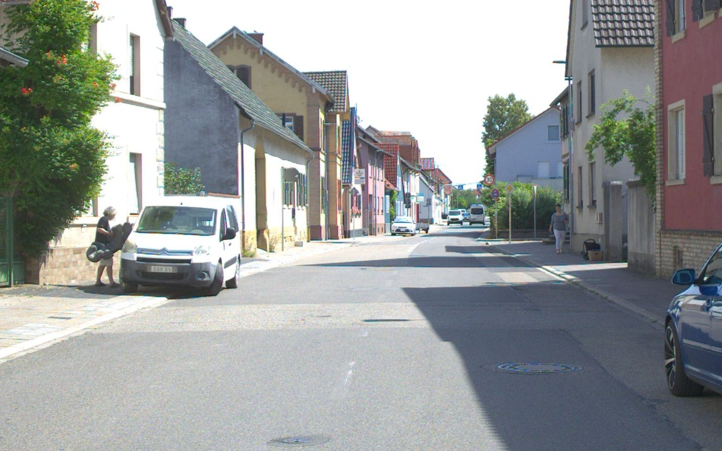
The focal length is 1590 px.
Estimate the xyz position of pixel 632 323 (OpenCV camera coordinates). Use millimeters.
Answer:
(3453, 1235, 20193)

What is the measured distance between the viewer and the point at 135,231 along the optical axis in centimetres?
3009

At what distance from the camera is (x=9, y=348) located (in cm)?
1713

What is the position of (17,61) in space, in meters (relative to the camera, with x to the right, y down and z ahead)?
(-5.51, -2.62, 25.60)

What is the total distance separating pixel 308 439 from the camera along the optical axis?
1034 centimetres

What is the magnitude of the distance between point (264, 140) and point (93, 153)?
24191 mm

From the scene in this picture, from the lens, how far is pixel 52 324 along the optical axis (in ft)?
66.9

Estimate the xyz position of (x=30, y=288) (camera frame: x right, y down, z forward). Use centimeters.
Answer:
(-554, 105, 2679)

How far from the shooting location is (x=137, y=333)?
19.2 metres

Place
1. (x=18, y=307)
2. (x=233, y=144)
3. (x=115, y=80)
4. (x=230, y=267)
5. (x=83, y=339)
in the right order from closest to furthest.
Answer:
(x=83, y=339) → (x=18, y=307) → (x=230, y=267) → (x=115, y=80) → (x=233, y=144)

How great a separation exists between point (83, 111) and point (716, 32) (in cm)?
1168

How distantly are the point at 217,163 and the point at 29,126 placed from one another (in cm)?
2145

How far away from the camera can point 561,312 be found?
72.6 ft

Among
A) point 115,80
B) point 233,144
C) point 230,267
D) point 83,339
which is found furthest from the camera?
point 233,144

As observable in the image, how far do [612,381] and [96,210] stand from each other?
17.8 meters

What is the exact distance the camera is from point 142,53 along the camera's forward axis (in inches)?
1393

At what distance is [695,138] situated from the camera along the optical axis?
3124cm

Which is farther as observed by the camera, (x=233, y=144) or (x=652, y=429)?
(x=233, y=144)

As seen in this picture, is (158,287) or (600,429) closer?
(600,429)

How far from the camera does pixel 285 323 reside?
2035 centimetres

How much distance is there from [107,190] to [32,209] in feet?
6.01

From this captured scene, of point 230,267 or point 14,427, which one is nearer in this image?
point 14,427

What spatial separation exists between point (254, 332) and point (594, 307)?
618cm
